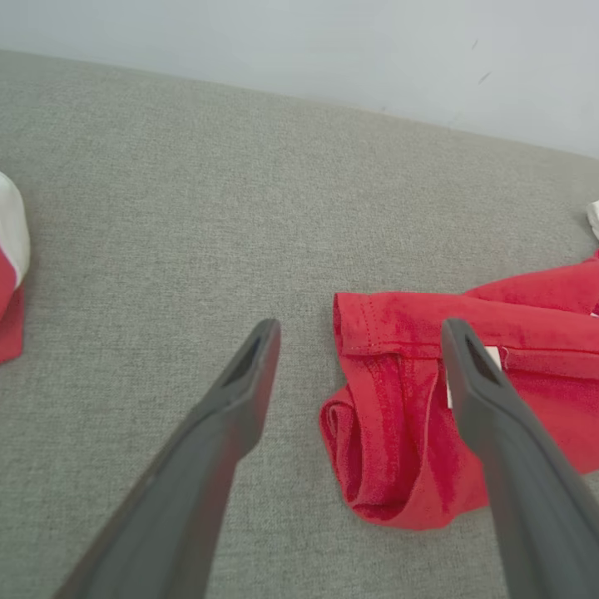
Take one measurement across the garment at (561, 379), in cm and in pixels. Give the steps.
True span ~ 10.6 cm
Edges: (524, 274), (593, 469)
Apparent span = sqrt((593 - 524)**2 + (469 - 274)**2) = 207 px
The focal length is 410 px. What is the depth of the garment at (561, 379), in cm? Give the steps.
Depth = focal length * true span / apparent span = 410 * 10.6 / 207 = 21.0 cm
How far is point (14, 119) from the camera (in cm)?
24.4
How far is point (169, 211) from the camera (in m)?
0.224
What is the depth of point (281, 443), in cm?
17.1
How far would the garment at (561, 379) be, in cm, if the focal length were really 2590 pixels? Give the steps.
Depth = focal length * true span / apparent span = 2590 * 10.6 / 207 = 132.6 cm
